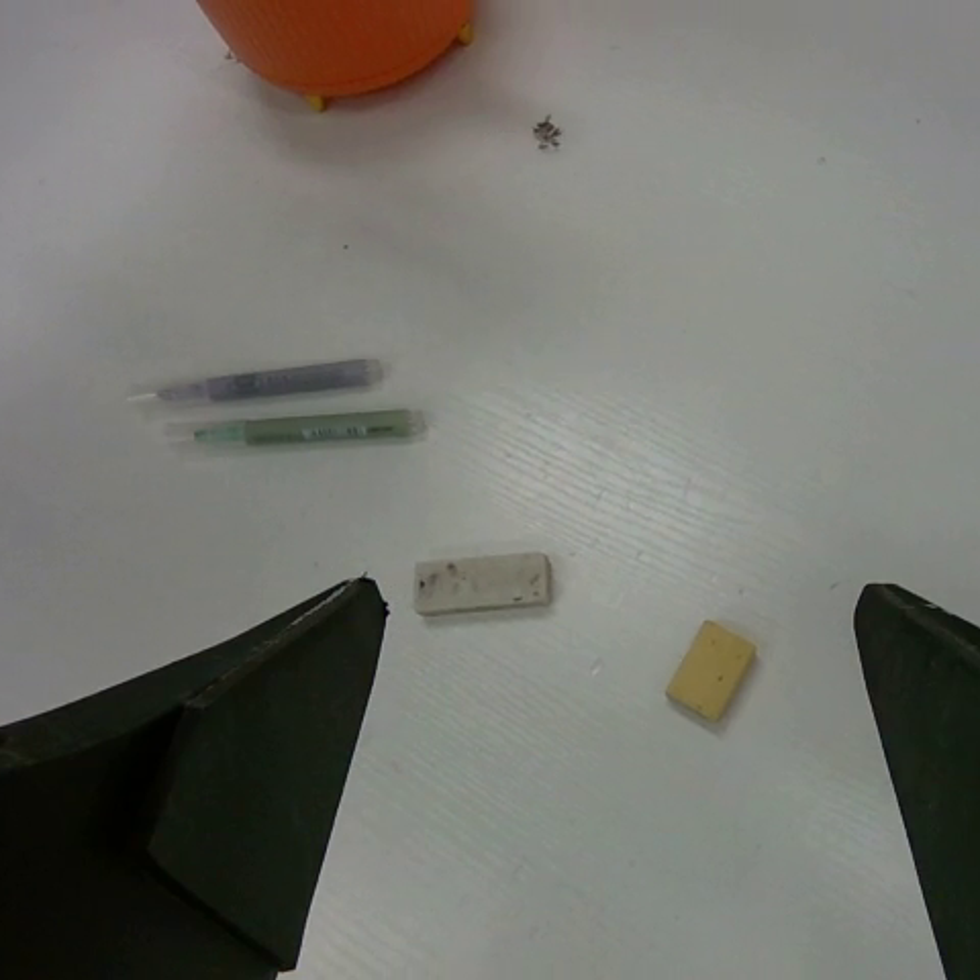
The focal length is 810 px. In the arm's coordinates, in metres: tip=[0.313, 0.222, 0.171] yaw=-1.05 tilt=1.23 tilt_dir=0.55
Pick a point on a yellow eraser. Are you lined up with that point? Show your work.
Yellow eraser: pixel (713, 668)
Where the gripper would land if it went straight down: (658, 705)
Gap right in the image ≈ 0.020 m
Gap up in the image ≈ 0.011 m
Image right, in the arm's axes = (cos(yaw), sin(yaw)) = (cos(-1.05), sin(-1.05)) = (0.498, -0.867)
Image up, in the arm's axes = (-sin(yaw), cos(yaw)) = (0.867, 0.498)
Move = gap right * image right + gap up * image up = 0.020 * (0.498, -0.867) + 0.011 * (0.867, 0.498) = (0.019, -0.012) m
Target = tip + move = (0.313, 0.222) + (0.019, -0.012) = (0.332, 0.210) m
Length of the move = sqrt(0.019^2 + (-0.012)^2) = 0.022 m
Lined up (within 0.02 m)? 0.022 >= 0.02, so no
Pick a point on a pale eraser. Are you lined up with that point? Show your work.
Pale eraser: pixel (501, 580)
Where the gripper would land if it went straight down: (658, 705)
Gap right in the image ≈ -0.060 m
Gap up in the image ≈ 0.047 m
Image right, in the arm's axes = (cos(yaw), sin(yaw)) = (cos(-1.05), sin(-1.05)) = (0.498, -0.867)
Image up, in the arm's axes = (-sin(yaw), cos(yaw)) = (0.867, 0.498)
Move = gap right * image right + gap up * image up = -0.060 * (0.498, -0.867) + 0.047 * (0.867, 0.498) = (0.011, 0.075) m
Target = tip + move = (0.313, 0.222) + (0.011, 0.075) = (0.324, 0.297) m
Length of the move = sqrt(0.011^2 + 0.075^2) = 0.076 m
Lined up (within 0.02 m)? 0.076 >= 0.02, so no
